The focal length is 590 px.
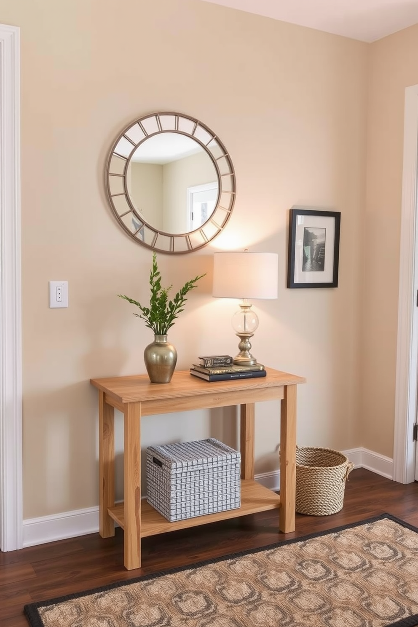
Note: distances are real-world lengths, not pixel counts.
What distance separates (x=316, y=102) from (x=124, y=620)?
9.03ft

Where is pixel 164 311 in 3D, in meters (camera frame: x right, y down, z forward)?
(-0.20, -0.01, 2.62)

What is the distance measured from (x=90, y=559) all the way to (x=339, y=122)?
268 cm

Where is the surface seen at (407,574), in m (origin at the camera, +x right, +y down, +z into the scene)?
(0.80, 1.05, 2.36)

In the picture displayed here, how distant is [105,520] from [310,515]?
1.03m

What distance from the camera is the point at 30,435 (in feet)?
8.57

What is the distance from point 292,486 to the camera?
2.77 meters

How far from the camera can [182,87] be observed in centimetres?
289

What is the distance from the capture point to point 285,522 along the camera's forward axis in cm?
276

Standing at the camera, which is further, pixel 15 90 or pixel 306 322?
pixel 306 322

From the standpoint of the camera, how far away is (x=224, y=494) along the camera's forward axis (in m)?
2.67

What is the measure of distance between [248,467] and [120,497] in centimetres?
69

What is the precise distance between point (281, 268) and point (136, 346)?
3.16 feet

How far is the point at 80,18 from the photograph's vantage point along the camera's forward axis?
262 cm

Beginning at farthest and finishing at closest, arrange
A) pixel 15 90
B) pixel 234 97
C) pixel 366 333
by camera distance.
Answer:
1. pixel 366 333
2. pixel 234 97
3. pixel 15 90

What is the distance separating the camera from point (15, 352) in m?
2.54

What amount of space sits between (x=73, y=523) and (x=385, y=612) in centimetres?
141

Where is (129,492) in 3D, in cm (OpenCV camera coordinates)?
(-33, 73, 239)

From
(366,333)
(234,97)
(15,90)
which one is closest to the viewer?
(15,90)

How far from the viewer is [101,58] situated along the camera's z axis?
2676 mm

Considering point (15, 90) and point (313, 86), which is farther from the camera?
point (313, 86)

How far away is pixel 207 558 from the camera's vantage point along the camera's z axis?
2.50 m
